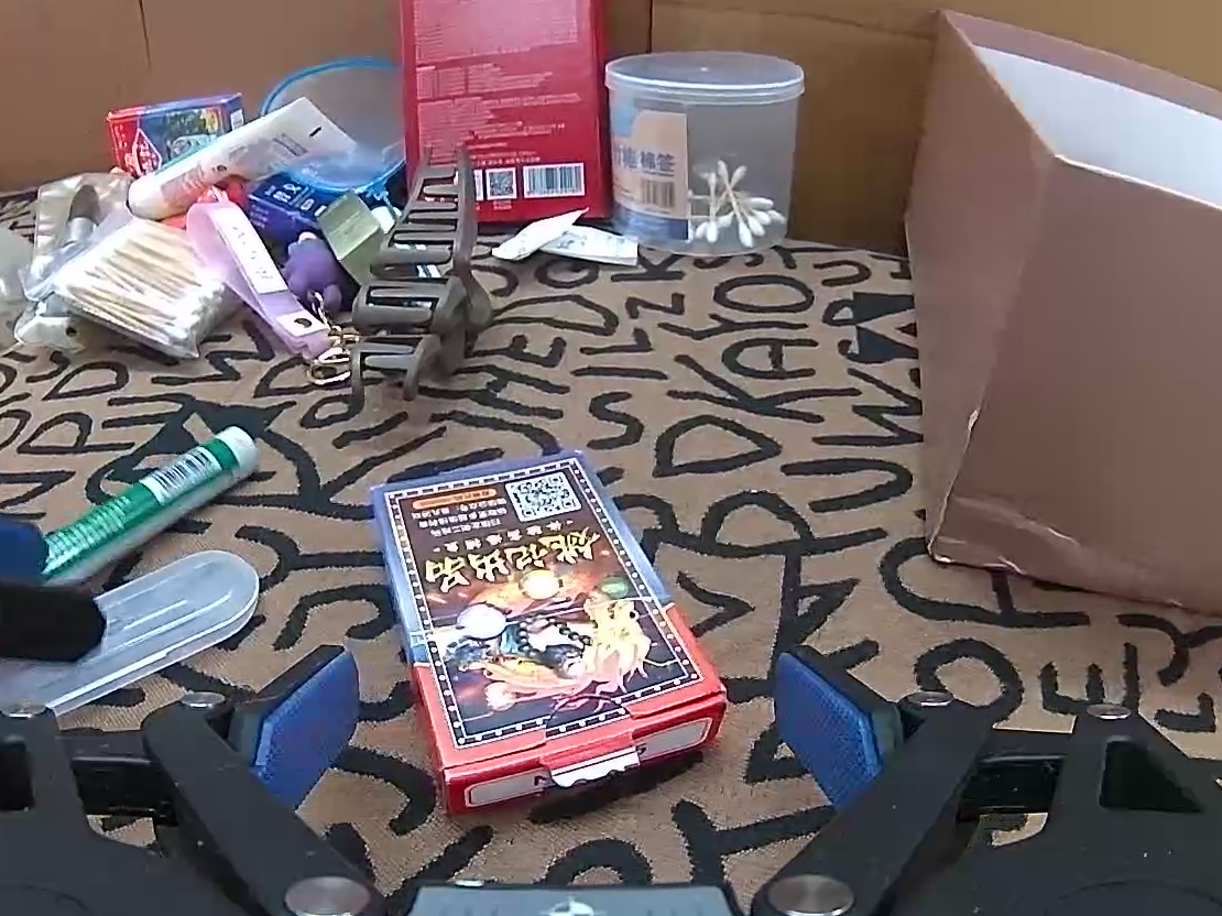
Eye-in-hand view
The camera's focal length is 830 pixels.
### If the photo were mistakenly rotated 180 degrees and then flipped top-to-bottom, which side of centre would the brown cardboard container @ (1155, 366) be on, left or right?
Left

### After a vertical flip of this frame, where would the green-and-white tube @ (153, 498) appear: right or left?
Left

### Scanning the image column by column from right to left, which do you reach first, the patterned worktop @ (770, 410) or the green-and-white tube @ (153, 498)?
The patterned worktop

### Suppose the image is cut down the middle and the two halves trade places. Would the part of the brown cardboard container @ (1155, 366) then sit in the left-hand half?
Yes

